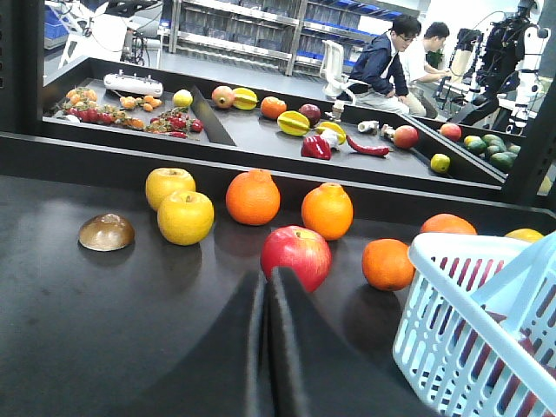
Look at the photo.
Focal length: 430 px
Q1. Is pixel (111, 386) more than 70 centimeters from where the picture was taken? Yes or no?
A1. No

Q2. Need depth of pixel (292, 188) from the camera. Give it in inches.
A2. Approx. 32.1 inches

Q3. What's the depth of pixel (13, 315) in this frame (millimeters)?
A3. Approx. 442 millimeters

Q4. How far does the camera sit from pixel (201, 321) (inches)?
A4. Approx. 19.6 inches

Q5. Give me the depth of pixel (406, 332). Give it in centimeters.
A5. Approx. 47.8 centimeters

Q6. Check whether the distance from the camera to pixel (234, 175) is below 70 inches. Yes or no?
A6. Yes

